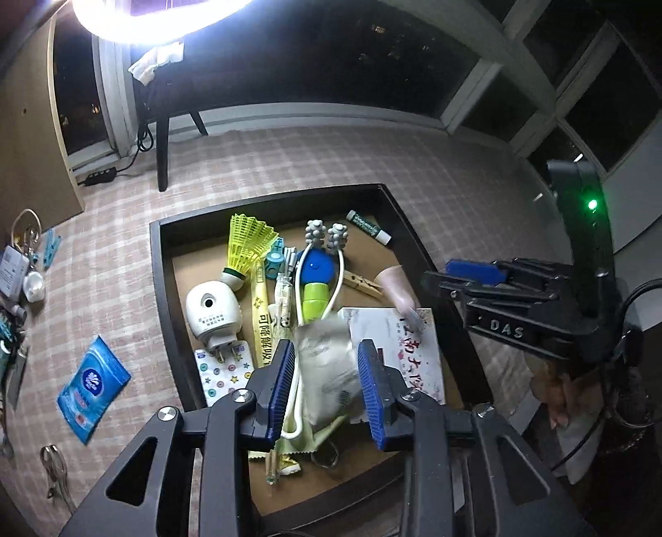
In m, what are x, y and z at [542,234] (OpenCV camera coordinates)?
(0.761, -0.149, 0.650)

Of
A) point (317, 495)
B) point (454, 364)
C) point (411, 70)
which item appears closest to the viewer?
point (317, 495)

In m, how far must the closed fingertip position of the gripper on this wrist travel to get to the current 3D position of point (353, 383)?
0.117

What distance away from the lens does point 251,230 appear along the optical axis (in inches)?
10.83

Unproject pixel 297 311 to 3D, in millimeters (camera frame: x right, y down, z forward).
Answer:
(-33, 38, 281)

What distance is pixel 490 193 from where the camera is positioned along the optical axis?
23.90 inches

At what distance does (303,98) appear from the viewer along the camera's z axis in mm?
466

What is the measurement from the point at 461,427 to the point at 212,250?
318 millimetres

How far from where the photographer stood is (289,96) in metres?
0.449

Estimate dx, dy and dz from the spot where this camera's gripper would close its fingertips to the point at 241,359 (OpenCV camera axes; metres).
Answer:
(-0.084, 0.046, 0.102)

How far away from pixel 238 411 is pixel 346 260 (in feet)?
0.977

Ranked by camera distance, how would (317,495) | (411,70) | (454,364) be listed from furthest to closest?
(411,70) → (454,364) → (317,495)

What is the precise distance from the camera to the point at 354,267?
353 millimetres

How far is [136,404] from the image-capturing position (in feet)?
0.654

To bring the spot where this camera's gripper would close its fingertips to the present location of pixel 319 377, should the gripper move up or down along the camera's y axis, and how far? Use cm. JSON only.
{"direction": "down", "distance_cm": 5.7}

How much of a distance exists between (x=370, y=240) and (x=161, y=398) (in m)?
0.356

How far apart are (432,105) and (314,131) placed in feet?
1.429

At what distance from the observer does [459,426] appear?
0.063 meters

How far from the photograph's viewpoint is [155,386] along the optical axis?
8.54 inches

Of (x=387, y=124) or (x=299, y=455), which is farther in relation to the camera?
(x=387, y=124)

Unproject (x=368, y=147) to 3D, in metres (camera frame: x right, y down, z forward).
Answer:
(0.090, -0.283, 0.500)

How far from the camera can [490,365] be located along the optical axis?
0.355 metres

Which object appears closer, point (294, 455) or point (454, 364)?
point (294, 455)

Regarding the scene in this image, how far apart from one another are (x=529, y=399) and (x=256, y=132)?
0.769 meters

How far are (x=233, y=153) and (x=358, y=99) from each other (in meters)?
0.352

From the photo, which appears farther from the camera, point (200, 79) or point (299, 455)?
point (200, 79)

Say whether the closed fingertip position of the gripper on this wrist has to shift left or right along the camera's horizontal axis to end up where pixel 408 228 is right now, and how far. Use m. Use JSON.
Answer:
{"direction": "right", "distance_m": 0.117}
